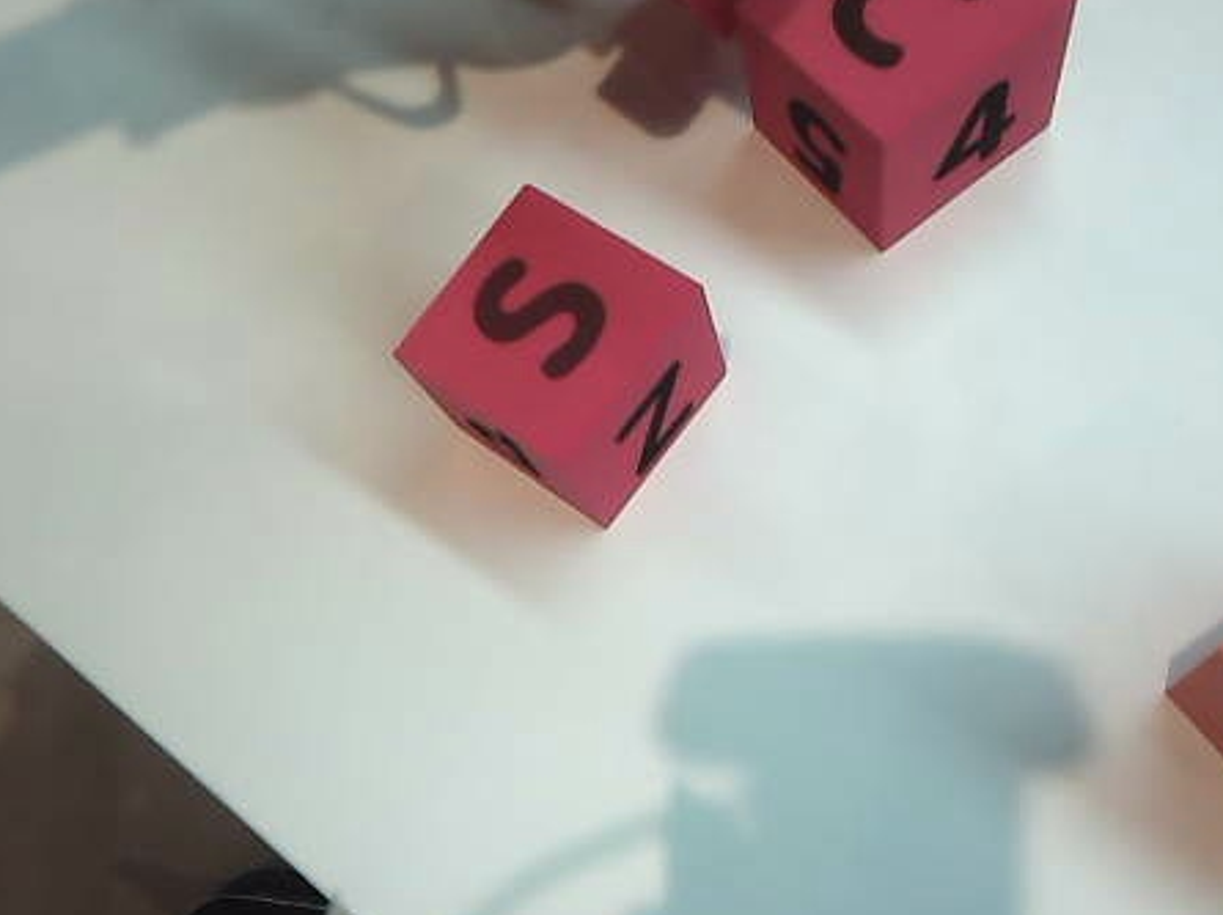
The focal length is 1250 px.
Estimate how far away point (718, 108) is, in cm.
33.3
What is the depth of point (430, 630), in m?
0.32
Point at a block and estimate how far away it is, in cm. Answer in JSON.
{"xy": [570, 350], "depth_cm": 27.1}
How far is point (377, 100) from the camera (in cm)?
36.7
